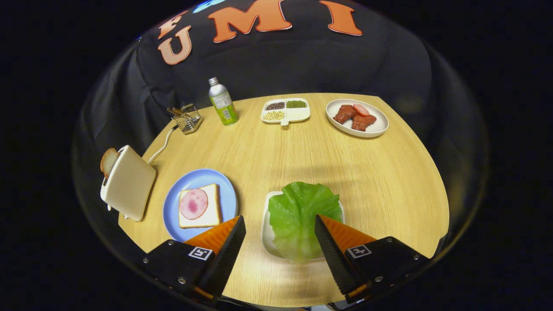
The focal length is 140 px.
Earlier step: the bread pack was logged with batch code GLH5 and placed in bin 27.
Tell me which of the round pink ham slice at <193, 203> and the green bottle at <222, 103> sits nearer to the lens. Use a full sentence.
Depth-wise, of the round pink ham slice at <193, 203> and the green bottle at <222, 103>, the nearer is the round pink ham slice.
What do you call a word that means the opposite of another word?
An antonym
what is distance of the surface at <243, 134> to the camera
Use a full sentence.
The surface at <243, 134> lies at roughly 42.6 cm from the camera.
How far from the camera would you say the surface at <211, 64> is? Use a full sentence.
The camera sees the surface at <211, 64> at a depth of 53.3 cm.
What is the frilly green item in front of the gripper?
A lettuce leaf
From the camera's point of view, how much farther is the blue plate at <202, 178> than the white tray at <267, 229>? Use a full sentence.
The depth of the blue plate at <202, 178> exceeds that of the white tray at <267, 229> by 9.2 cm.
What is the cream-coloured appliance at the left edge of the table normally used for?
Toasting bread
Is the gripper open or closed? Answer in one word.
Open
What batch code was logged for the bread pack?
GLH5
